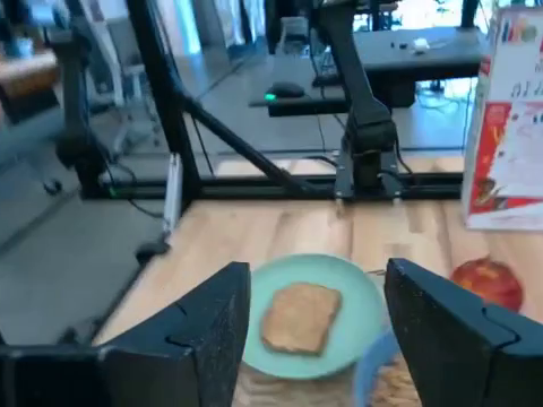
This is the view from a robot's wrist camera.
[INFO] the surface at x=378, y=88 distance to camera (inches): 41.0
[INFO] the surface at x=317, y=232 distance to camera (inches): 25.1
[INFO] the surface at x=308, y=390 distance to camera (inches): 15.4
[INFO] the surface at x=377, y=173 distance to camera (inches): 26.9
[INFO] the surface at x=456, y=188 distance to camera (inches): 26.0
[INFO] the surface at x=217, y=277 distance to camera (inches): 3.6
